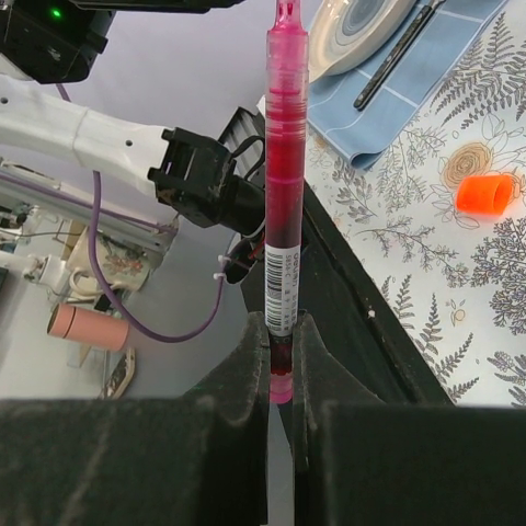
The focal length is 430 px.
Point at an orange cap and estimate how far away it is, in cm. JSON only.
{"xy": [483, 194], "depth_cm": 28.6}
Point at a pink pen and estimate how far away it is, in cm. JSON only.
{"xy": [286, 41], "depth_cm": 8.8}
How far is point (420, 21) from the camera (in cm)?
41.9
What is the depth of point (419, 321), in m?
0.307
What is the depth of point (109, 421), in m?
0.034
